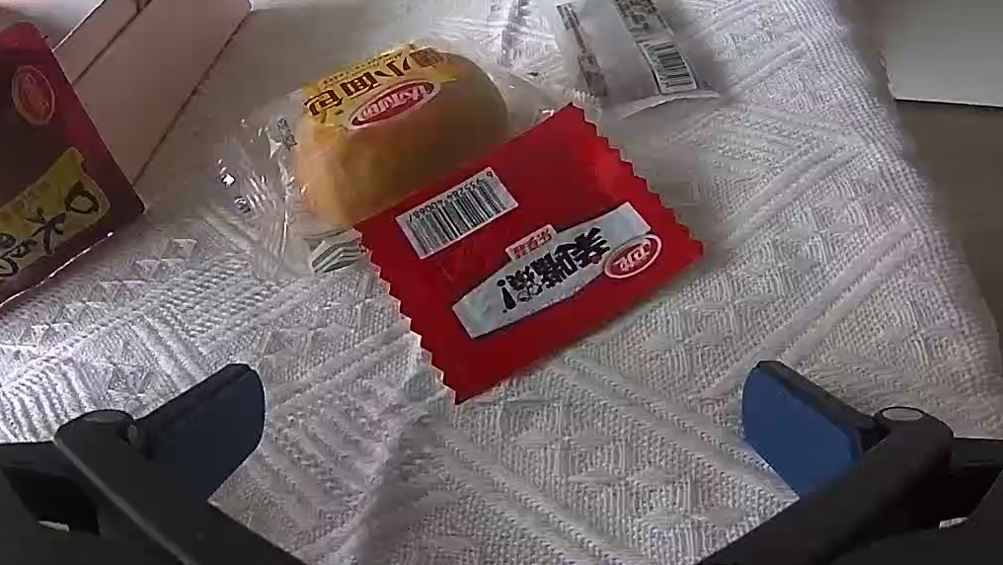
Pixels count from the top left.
The physical width of the red packet seen at (504, 261) comes out to 0.07 m.
The 3D distance between the red packet seen at (504, 261) and the white cloth seen at (609, 457) comes to 0.06 m.
Of the pink box and the white cloth seen at (609, 457), the more remote from the camera is the pink box.
